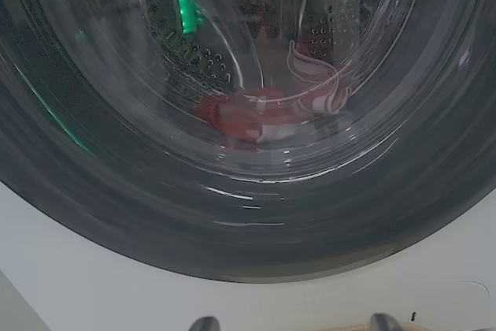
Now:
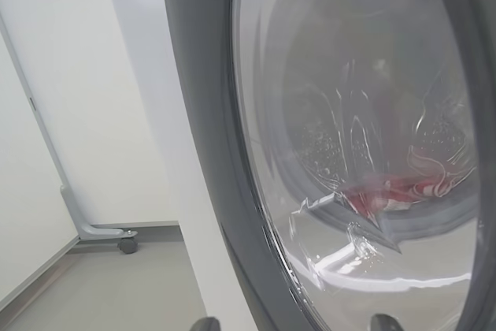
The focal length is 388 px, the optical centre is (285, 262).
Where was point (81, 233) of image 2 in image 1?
out of view
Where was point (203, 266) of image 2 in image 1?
[5, 256]
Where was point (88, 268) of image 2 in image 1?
out of view
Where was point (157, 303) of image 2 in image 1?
[10, 287]
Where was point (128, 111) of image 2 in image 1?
out of view
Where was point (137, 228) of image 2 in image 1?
out of view
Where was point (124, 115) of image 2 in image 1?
out of view
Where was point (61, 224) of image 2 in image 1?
out of view
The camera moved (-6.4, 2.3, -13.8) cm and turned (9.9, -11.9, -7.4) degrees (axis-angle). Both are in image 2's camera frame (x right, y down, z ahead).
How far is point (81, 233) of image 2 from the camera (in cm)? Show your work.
Match in image 1: out of view, so can't triangulate
Estimated depth: about 116.3 cm
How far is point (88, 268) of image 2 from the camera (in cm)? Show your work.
Match in image 1: out of view, so can't triangulate
Estimated depth: about 115.3 cm
